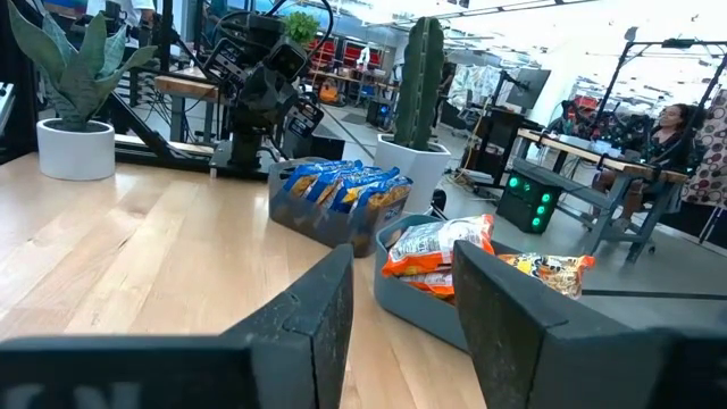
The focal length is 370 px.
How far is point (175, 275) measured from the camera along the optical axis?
1.319 feet

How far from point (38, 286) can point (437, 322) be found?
388 mm

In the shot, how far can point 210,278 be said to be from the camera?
40.9 cm

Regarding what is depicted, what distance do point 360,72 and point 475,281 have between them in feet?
16.978

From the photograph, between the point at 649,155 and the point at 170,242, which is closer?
the point at 170,242

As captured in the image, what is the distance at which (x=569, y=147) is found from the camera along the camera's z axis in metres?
3.032

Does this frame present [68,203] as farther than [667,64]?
No

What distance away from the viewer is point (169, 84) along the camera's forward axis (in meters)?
1.614

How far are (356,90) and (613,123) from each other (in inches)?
118.90

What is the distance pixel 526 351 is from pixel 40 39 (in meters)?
0.662

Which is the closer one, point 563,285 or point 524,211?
point 563,285

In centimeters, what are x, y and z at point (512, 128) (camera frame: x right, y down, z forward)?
(156.9, -79.2, 380.0)

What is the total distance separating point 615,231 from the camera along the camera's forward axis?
10.060ft

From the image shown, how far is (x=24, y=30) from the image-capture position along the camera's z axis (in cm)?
47.3

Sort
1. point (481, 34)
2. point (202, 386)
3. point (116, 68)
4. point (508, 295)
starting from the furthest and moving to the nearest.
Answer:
point (481, 34), point (116, 68), point (508, 295), point (202, 386)

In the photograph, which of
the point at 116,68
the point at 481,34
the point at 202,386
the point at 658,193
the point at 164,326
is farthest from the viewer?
the point at 481,34

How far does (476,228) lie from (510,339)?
0.338 meters

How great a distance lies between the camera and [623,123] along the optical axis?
3.330 metres

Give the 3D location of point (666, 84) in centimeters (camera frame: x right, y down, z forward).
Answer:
(292.2, -115.8, 349.3)

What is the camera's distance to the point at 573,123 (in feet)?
11.440

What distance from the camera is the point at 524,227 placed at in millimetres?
3221

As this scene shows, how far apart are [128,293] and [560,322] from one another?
0.404m

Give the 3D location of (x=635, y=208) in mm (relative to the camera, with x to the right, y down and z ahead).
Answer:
(2273, 24, 3023)
